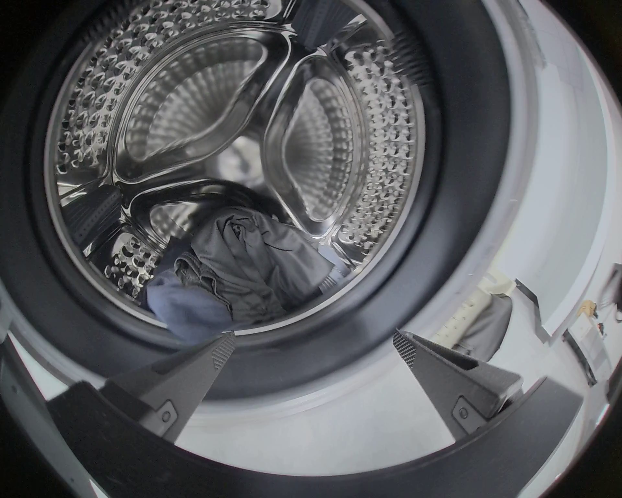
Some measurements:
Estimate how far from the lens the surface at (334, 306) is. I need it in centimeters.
Around 17.9 cm
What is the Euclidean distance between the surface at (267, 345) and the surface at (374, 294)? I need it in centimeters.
Around 12.0 cm
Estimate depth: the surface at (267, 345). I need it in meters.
Around 0.157 m
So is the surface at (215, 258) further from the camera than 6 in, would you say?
Yes
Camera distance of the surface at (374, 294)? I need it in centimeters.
Around 15.4 cm
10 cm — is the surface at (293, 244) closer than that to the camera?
No
